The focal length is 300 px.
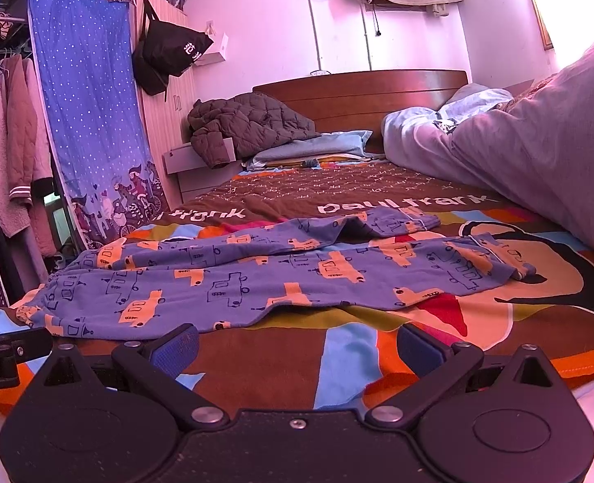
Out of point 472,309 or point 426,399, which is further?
point 472,309

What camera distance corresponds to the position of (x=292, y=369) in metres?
0.20

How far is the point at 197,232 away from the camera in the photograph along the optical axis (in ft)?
2.05

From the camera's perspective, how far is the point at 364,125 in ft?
5.90

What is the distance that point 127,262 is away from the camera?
41.0 cm

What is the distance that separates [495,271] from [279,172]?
1.24 meters

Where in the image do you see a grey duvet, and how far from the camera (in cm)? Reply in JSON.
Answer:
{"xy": [540, 162], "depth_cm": 34.6}

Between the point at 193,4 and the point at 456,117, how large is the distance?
6.772 ft

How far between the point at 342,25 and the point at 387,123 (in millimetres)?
902

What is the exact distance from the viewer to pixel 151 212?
126.3cm

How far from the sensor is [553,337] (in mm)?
170

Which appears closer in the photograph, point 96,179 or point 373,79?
point 96,179

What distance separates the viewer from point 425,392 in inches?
2.42

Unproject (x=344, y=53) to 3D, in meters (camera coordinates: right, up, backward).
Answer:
(0.319, 1.277, -1.783)

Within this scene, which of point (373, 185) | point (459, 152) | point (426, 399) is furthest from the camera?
point (373, 185)

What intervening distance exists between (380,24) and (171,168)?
1.67m

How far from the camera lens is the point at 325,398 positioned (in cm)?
16.8

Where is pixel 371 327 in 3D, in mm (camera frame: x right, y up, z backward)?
(58, -66, -228)
